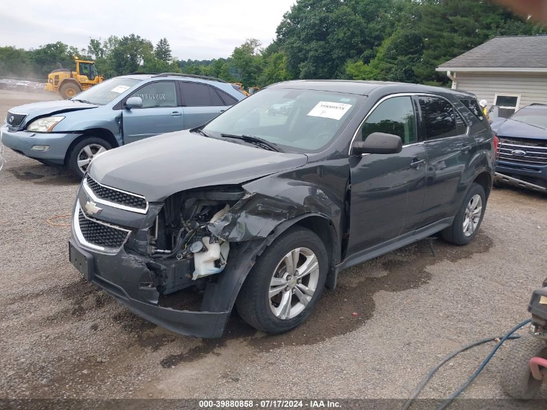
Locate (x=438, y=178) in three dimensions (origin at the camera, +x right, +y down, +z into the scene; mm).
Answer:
(1672, -269, 4657)

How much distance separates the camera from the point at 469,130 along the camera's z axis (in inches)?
206

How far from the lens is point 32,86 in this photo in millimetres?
45890

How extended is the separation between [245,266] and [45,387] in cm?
141

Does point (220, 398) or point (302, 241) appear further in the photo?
point (302, 241)

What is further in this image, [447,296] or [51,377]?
[447,296]

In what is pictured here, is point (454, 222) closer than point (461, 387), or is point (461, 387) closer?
point (461, 387)

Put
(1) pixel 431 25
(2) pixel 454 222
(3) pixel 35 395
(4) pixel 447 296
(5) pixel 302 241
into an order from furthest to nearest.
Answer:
(1) pixel 431 25
(2) pixel 454 222
(4) pixel 447 296
(5) pixel 302 241
(3) pixel 35 395

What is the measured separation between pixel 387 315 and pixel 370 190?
108 cm

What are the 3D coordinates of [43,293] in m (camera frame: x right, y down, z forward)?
(-1.93, 0.75, 3.87)

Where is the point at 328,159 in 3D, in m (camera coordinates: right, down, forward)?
(0.43, -0.36, 3.60)

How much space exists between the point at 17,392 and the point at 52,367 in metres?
0.26

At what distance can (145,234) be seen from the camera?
2.97 m

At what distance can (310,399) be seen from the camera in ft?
9.27

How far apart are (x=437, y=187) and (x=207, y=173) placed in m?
2.62

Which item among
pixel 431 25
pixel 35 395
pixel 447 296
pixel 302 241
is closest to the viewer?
pixel 35 395

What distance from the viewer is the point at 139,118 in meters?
7.90

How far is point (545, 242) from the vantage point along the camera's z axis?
6.06 metres

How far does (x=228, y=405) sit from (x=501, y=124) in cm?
898

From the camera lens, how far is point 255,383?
295 centimetres

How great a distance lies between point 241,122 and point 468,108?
2.76m

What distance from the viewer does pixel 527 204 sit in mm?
8253

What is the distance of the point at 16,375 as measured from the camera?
2.87m
